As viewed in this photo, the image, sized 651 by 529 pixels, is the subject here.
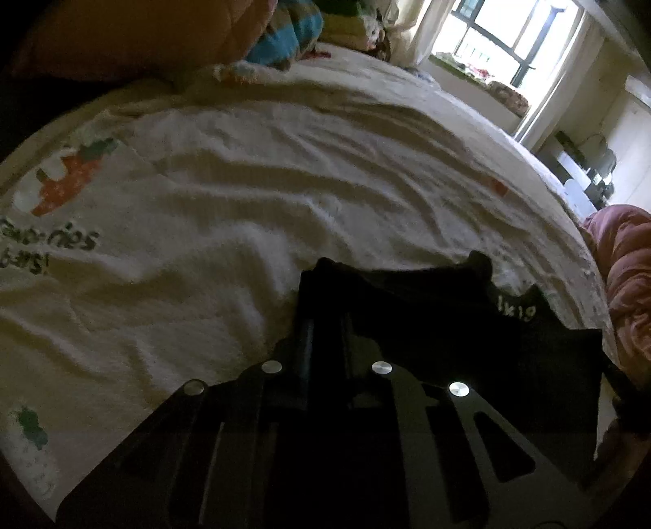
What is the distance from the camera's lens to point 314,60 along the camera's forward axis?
578 millimetres

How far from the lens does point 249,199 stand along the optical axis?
17.5cm

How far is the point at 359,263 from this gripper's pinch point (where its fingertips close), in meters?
0.061

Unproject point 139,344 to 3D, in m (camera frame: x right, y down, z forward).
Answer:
(-0.100, 0.046, 0.102)

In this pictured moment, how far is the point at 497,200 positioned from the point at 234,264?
0.394m

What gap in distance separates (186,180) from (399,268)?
18.2 cm

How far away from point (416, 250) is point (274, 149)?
160 millimetres

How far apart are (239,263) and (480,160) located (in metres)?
0.517

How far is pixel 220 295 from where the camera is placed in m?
0.134

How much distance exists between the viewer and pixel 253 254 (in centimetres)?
15.2

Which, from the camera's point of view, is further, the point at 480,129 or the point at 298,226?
the point at 480,129

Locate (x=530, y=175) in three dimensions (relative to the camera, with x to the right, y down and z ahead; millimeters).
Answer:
(763, -310, 657)

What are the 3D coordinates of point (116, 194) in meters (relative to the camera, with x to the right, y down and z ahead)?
(-0.165, -0.051, 0.142)

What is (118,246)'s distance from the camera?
0.122 m

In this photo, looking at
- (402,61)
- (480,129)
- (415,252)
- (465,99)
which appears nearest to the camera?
(415,252)

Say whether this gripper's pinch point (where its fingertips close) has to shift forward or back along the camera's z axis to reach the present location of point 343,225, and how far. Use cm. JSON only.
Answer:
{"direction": "forward", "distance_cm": 6.1}

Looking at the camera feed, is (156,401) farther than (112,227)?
No

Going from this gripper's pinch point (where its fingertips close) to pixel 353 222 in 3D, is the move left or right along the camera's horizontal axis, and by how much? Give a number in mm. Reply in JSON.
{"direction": "right", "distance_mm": 23}

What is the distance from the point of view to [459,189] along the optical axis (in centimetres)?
29.8

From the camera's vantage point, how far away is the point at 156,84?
232mm

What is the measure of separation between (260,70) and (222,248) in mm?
274

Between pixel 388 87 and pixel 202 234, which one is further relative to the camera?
pixel 388 87

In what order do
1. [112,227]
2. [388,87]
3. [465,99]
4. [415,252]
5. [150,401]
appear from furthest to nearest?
1. [465,99]
2. [388,87]
3. [415,252]
4. [112,227]
5. [150,401]

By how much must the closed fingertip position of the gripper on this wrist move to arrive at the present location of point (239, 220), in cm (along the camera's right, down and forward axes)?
(-5.9, -6.1, 3.3)

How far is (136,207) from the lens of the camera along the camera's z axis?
142 mm

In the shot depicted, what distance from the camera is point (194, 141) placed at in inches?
7.73

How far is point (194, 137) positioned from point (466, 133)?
2.315 ft
